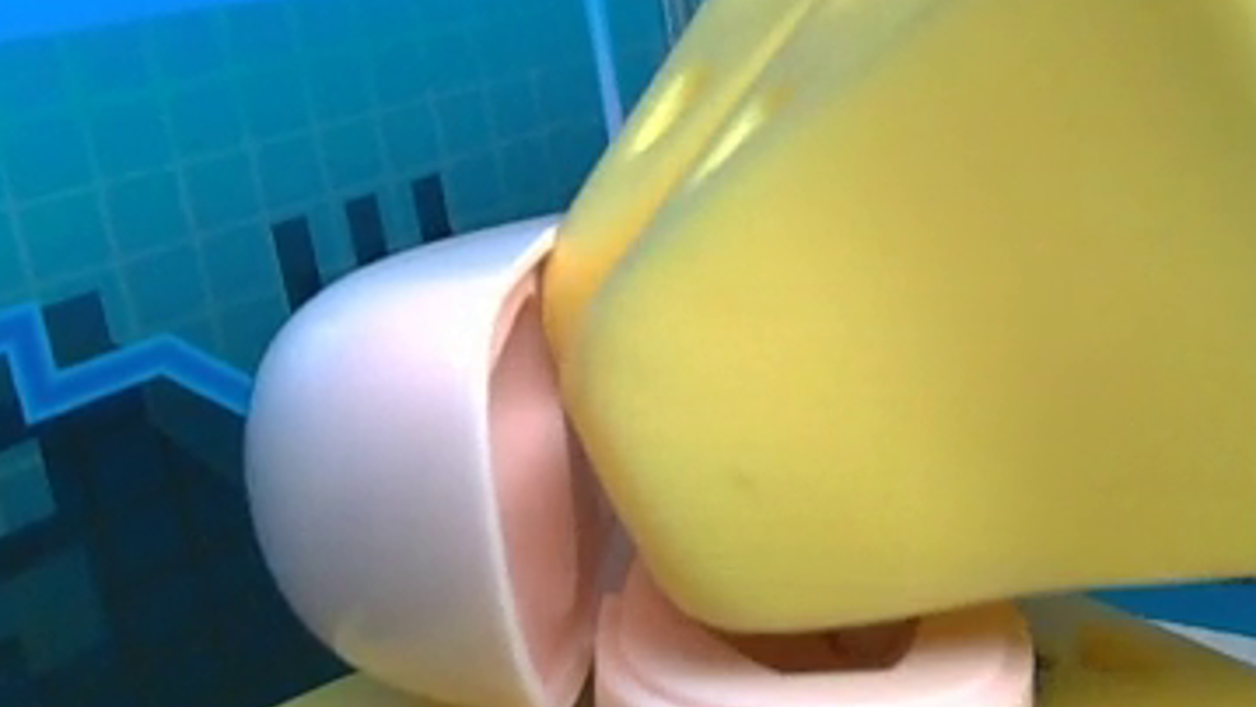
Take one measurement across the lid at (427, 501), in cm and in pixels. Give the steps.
Real size ≈ 2.0 cm
Edge pixels: (384, 260), (464, 705)
Size in the image = √((464 - 384)² + (705 - 260)²) = 452 px
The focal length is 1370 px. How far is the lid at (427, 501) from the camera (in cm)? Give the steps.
Depth = focal length · real size / size in the image = 1370 · 2.0 / 452 = 6.1 cm
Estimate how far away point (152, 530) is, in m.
0.61
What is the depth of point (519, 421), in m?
0.06
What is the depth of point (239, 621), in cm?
64.1
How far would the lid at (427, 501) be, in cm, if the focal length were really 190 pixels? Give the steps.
Depth = focal length · real size / size in the image = 190 · 2.0 / 452 = 0.8 cm
